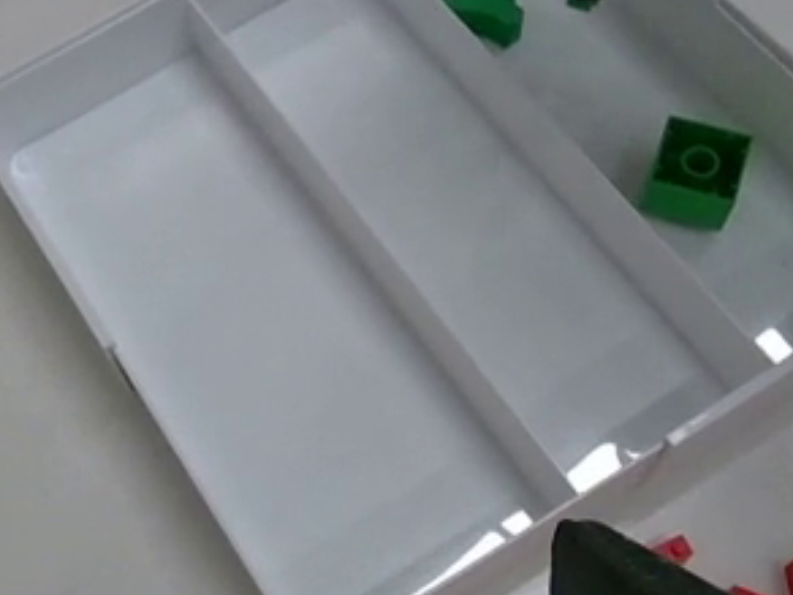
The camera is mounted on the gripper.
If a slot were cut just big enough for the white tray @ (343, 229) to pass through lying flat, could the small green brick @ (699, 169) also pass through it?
yes
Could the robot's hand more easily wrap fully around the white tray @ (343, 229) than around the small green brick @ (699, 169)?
no
